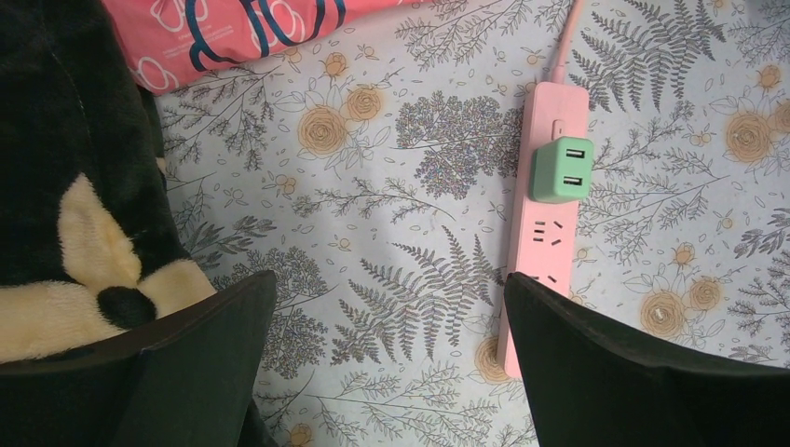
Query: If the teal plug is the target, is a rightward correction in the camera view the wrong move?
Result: no
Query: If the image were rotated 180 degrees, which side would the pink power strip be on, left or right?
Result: left
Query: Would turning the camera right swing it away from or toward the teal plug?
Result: toward
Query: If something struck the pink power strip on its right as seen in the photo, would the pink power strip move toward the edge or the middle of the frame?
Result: the middle
